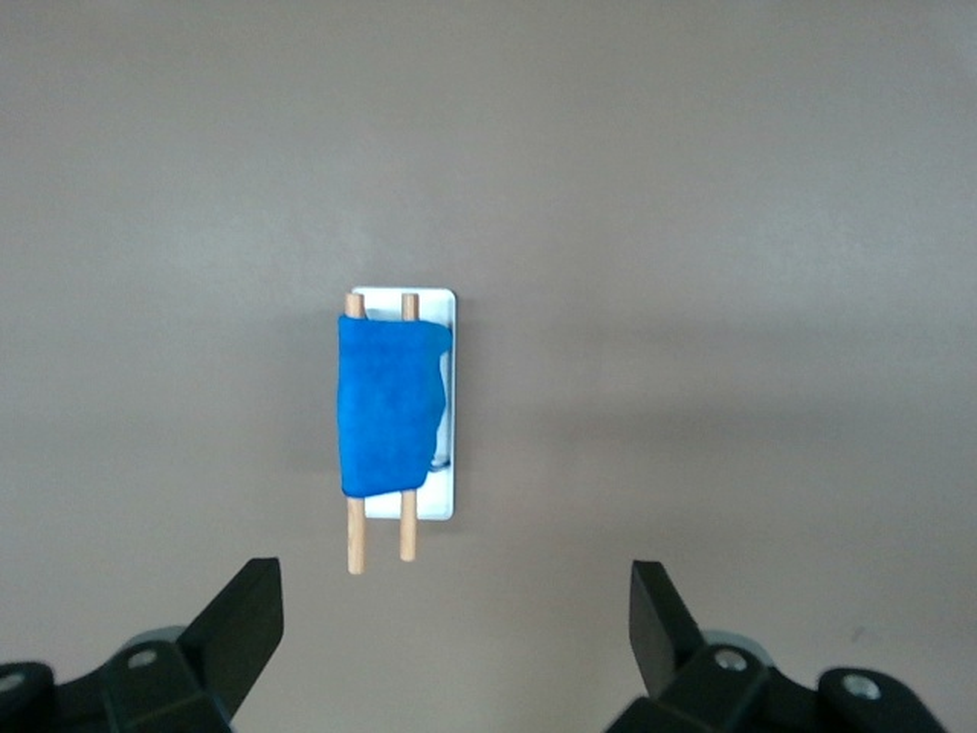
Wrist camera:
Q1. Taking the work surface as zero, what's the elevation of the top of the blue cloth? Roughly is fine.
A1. Approximately 14 cm

